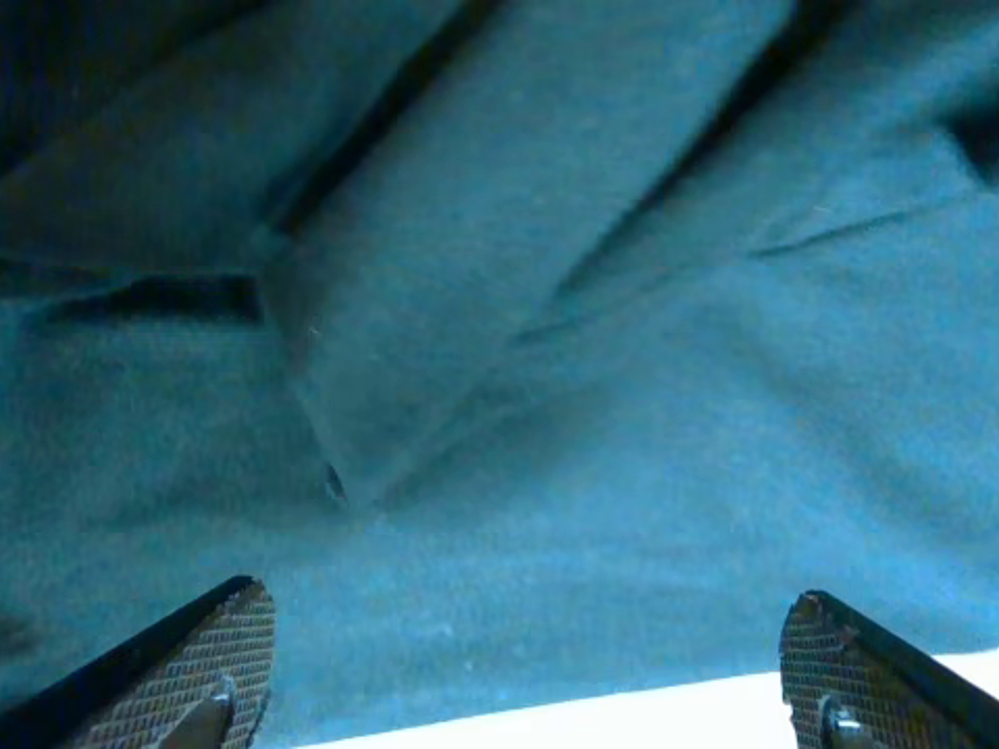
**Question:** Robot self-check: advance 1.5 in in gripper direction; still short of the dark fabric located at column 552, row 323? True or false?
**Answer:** true

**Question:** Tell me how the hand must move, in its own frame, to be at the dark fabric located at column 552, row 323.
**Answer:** right: 0.2 in, up: 0.9 in and forward: 2.2 in

